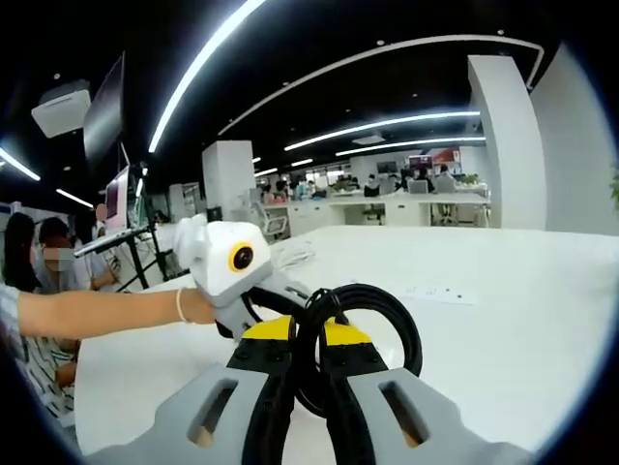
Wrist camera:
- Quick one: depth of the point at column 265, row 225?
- 3.24 m
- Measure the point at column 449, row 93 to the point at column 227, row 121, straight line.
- 4.43 m
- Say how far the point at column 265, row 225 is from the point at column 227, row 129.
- 2.53 m
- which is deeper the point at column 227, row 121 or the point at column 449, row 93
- the point at column 227, row 121
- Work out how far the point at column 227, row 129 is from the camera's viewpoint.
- 3.90 m
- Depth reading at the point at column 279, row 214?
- 3.59 m
